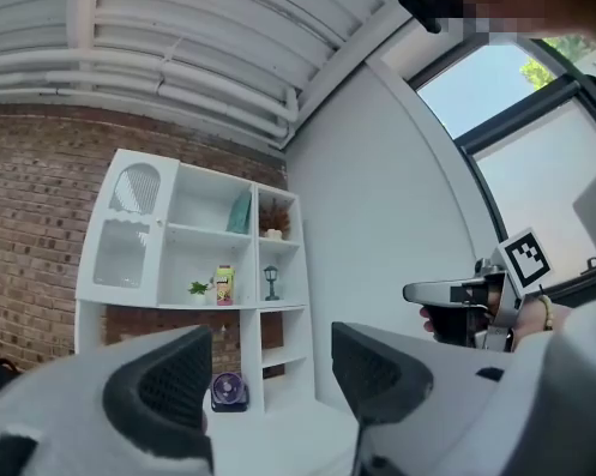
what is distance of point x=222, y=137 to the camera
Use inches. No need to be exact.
53 inches
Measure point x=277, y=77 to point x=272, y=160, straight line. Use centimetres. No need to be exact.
75 centimetres
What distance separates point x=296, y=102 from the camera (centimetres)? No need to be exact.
131 centimetres
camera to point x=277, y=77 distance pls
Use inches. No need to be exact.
49 inches
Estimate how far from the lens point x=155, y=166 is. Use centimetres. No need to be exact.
63 centimetres
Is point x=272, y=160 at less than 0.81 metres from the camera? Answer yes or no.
No
